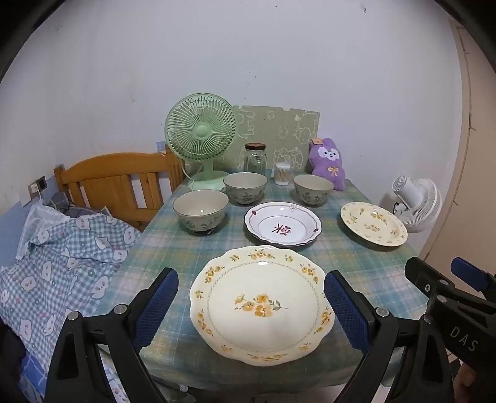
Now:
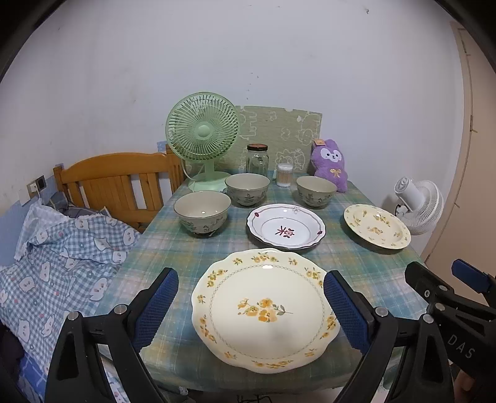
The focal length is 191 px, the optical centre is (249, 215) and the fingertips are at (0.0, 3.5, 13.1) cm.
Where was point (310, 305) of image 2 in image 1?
[305, 300]
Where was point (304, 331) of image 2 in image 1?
[299, 325]
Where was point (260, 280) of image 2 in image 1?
[256, 276]
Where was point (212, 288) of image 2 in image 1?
[210, 284]
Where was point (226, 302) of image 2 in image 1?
[223, 297]
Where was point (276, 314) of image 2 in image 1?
[272, 309]
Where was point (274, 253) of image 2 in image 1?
[270, 250]
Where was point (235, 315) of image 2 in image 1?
[232, 310]
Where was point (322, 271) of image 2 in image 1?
[318, 267]
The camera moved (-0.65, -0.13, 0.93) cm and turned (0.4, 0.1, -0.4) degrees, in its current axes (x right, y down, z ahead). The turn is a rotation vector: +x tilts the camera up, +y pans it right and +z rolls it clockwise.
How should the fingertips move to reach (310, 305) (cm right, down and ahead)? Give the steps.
Same point in image 1: (305, 300)
Lens distortion: too large to triangulate
Estimated depth: about 25.8 cm
Right of the camera: about 9.2 cm
Down from the camera: about 13.6 cm
From the fingertips = (right, down, depth) - fingertips = (9.2, 13.6, 25.8) - (0.0, 3.5, 13.1) = (9.2, 10.1, 12.7) cm
Would the fingertips close on that exact spot? no
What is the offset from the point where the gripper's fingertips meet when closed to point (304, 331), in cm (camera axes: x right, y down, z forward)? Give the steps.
Same point in image 1: (299, 325)
Lens distortion: too large to triangulate
Estimated depth: about 22.1 cm
Right of the camera: about 7.5 cm
Down from the camera: about 15.9 cm
From the fingertips = (right, down, depth) - fingertips = (7.5, 15.9, 22.1) - (0.0, 3.5, 13.1) = (7.5, 12.4, 9.0) cm
Would the fingertips close on that exact spot? no
